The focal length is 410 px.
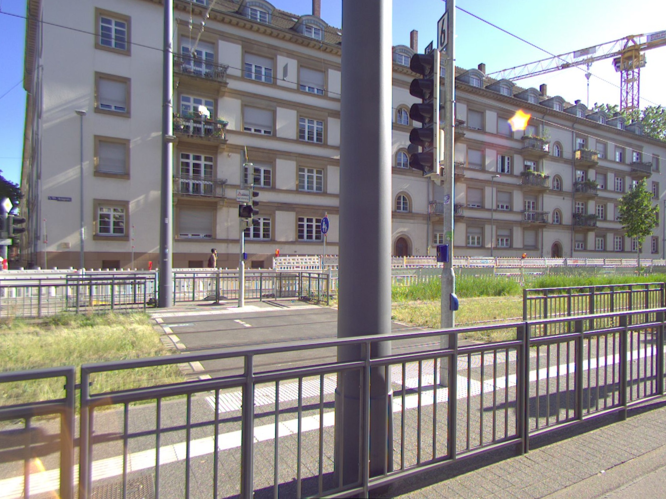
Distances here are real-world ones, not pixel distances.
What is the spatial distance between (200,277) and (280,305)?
450 cm

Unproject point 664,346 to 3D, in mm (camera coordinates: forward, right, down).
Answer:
(6669, 5557, 1556)

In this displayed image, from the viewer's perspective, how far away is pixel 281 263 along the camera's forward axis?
53.9 feet

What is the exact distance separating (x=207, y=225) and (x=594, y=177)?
4048 cm

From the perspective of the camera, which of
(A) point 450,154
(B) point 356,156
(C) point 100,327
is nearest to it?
(B) point 356,156

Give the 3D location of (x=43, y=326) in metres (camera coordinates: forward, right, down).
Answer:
(8.64, -5.96, 1.52)

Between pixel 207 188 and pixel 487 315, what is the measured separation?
63.4 feet

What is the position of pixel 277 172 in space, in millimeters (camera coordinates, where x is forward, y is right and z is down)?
(26096, -3467, -4690)

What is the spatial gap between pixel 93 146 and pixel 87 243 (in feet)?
15.7

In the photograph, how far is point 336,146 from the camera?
2.55 meters

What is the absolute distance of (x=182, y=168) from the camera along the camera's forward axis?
24.1 metres

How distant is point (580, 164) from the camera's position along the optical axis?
41526 millimetres

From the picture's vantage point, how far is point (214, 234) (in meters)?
24.3

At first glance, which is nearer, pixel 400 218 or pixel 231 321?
pixel 231 321

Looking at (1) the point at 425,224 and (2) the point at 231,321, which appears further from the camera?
(1) the point at 425,224

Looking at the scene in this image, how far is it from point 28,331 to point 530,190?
3912 centimetres

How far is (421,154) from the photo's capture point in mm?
4505

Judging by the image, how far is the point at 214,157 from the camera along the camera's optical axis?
2431 cm

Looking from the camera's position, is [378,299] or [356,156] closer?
[356,156]

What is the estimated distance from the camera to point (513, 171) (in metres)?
36.7

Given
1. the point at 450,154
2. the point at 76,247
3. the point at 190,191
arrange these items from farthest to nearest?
the point at 190,191 → the point at 76,247 → the point at 450,154

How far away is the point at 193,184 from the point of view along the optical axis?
79.6 feet

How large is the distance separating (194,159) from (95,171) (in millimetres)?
4991
